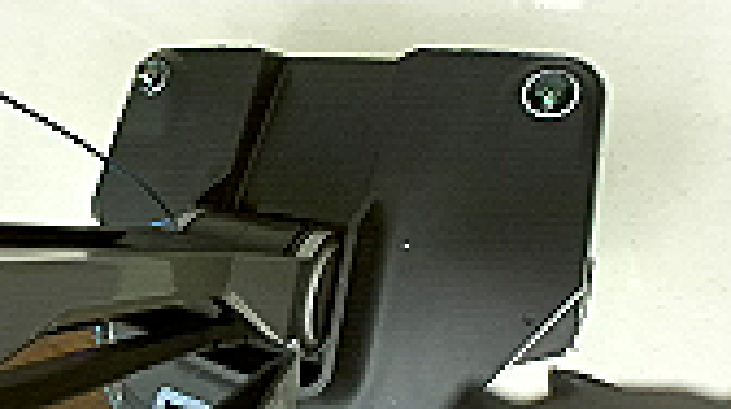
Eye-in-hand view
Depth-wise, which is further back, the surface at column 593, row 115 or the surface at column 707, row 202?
The surface at column 707, row 202

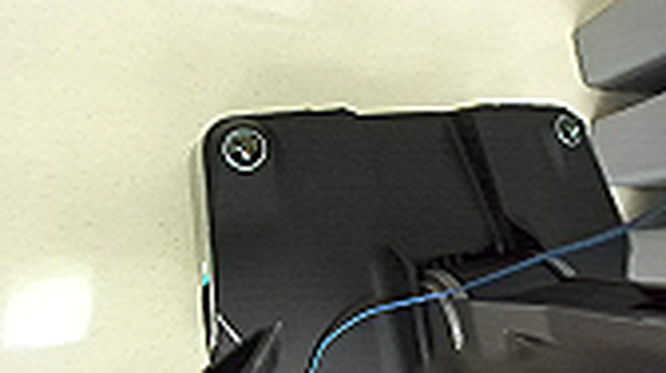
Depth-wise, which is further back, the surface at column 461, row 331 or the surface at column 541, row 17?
The surface at column 541, row 17

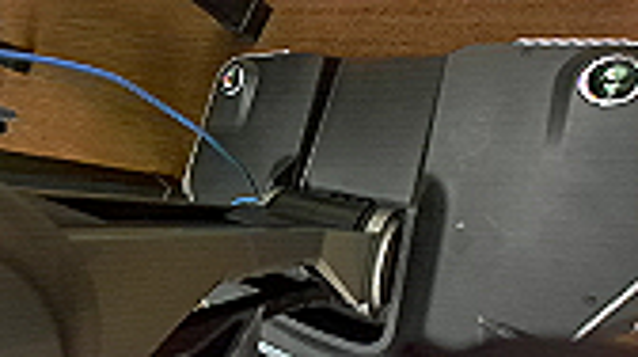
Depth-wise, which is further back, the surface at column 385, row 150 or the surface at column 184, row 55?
The surface at column 184, row 55

